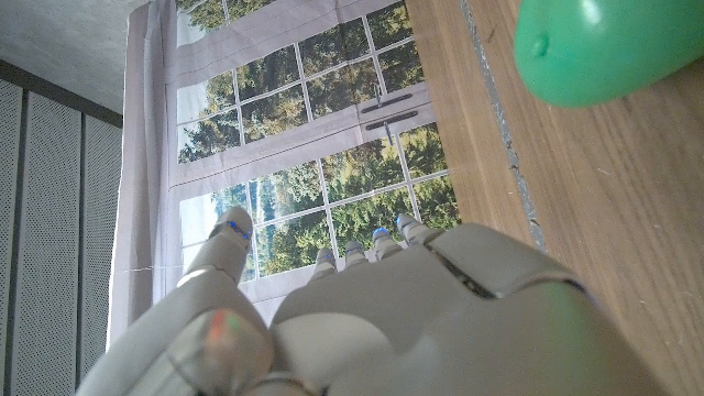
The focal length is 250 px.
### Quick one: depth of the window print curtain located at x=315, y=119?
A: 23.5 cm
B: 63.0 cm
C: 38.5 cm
B

